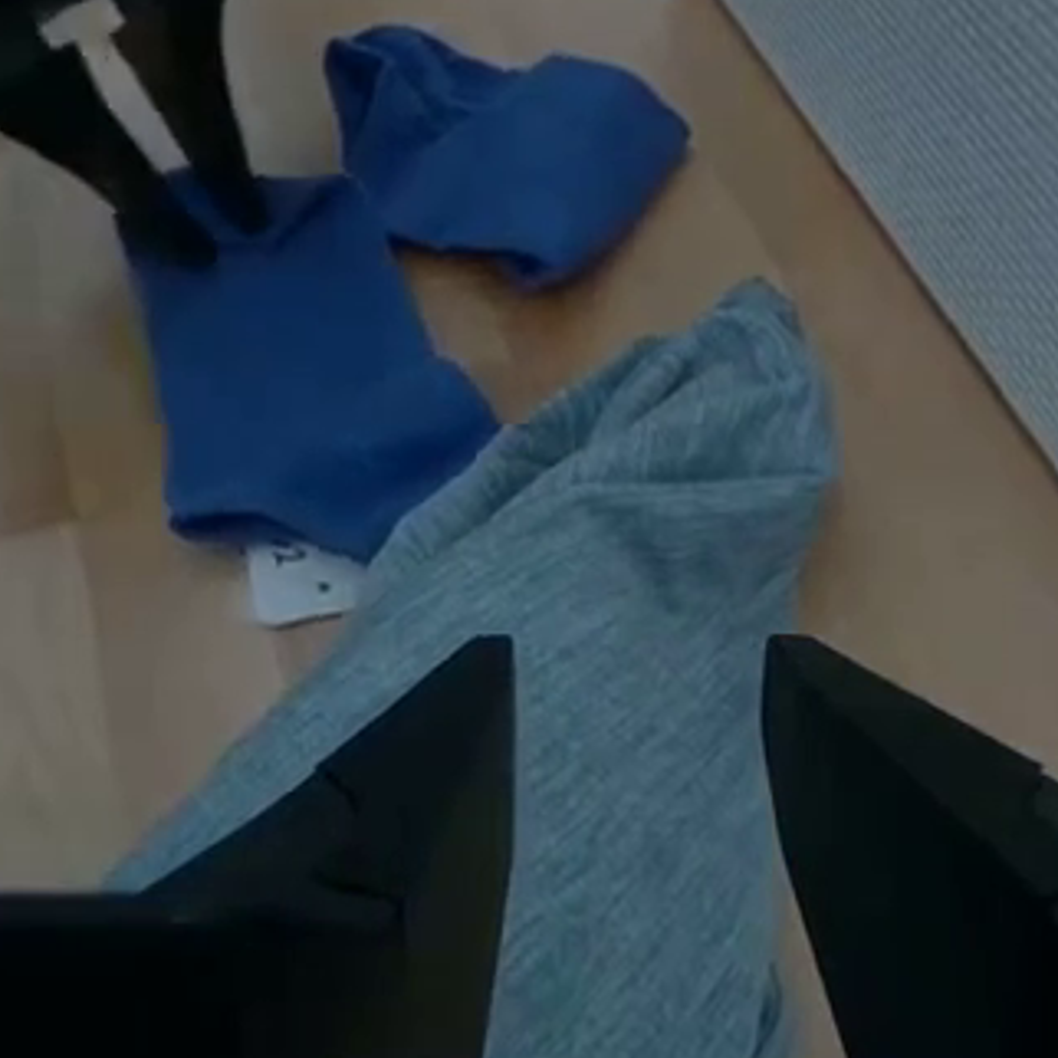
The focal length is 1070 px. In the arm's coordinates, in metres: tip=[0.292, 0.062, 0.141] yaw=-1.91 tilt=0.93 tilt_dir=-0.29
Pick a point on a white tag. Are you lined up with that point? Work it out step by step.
White tag: pixel (294, 583)
Where the gripper would land if lowered straight down: (628, 886)
Gap right in the picture ≈ -0.083 m
Gap up in the picture ≈ 0.089 m
Picture right, in the arm's axes = (cos(yaw), sin(yaw)) = (cos(-1.91), sin(-1.91)) = (-0.333, -0.943)
Picture up, in the arm's axes = (-sin(yaw), cos(yaw)) = (0.943, -0.333)
Move = gap right · picture right + gap up · picture up = -0.083 · (-0.333, -0.943) + 0.089 · (0.943, -0.333) = (0.112, 0.049) m
New position = tip + move = (0.292, 0.062) + (0.112, 0.049) = (0.404, 0.111) m
Distance to move = √(0.112² + 0.049²) = 0.122 m
Lined up (within 0.02 m)? 0.122 ≥ 0.02, so no
